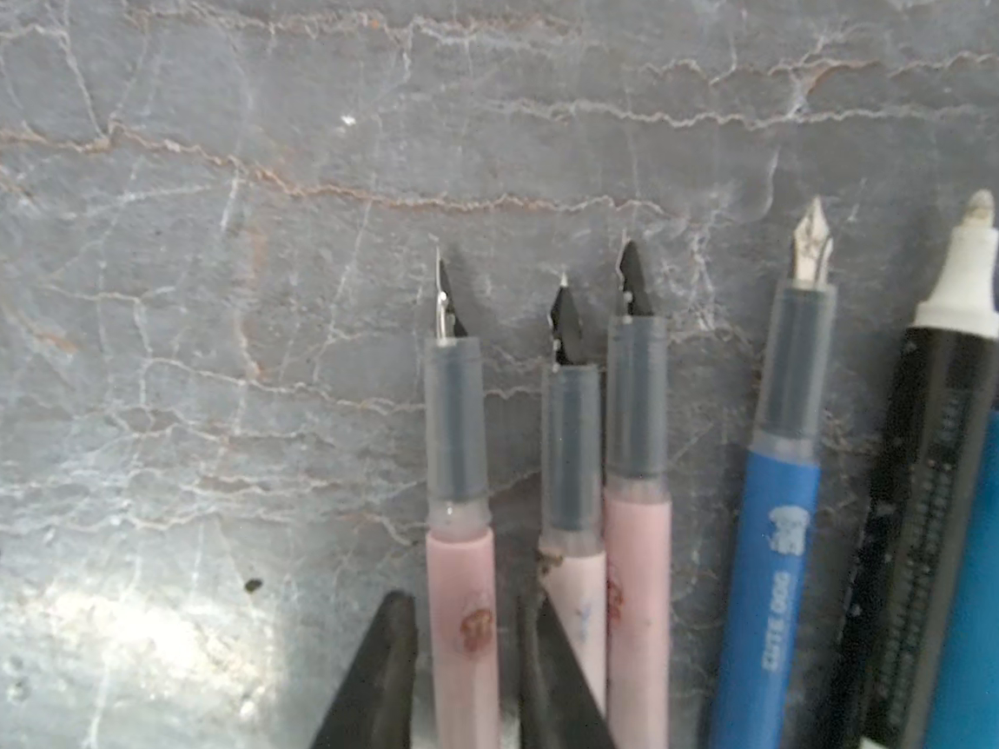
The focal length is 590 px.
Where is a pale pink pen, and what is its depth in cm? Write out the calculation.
Location: (635, 450)
Endpoints: (604, 533), (670, 533)
Size in the image = 670 - 604 = 66 px
True size: about 1.1 cm
Distance = focal length * true size / size in the image = 590 * 1.1 / 66 = 9.8 cm
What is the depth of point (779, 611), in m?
0.103
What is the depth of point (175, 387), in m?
0.110
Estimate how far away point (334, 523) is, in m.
0.110
